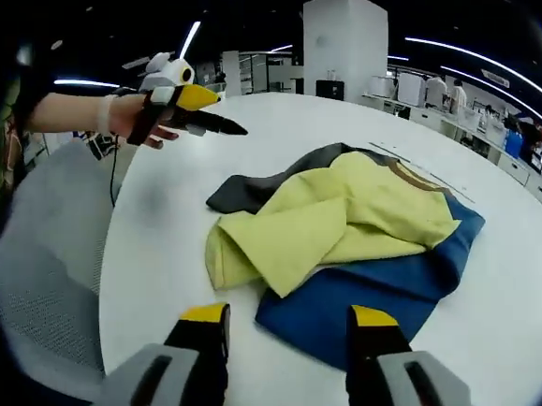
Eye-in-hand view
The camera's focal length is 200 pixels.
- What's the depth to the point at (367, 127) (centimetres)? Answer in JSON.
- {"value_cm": 54.5}
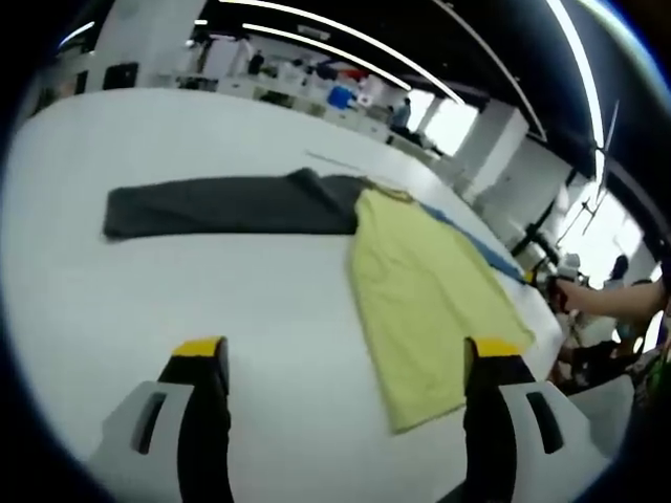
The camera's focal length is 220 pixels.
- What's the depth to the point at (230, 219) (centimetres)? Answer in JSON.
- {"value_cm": 20.3}
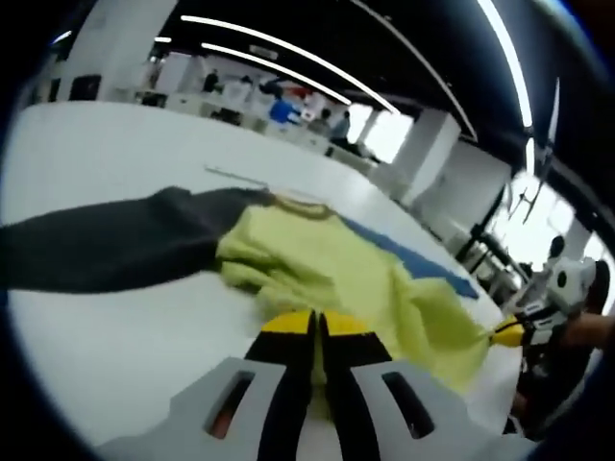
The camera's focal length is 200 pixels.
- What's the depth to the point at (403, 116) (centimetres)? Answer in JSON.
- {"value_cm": 441.6}
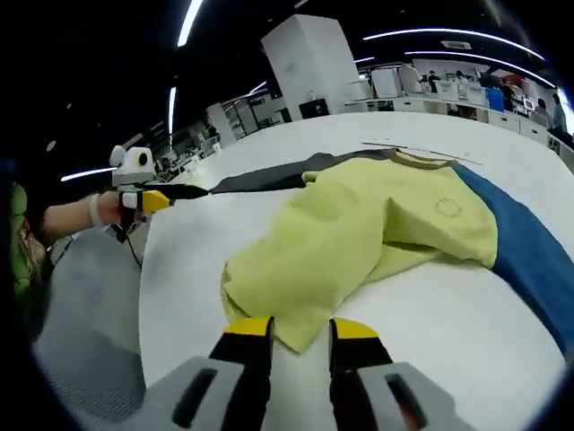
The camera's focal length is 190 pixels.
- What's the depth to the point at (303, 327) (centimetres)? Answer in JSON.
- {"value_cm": 11.8}
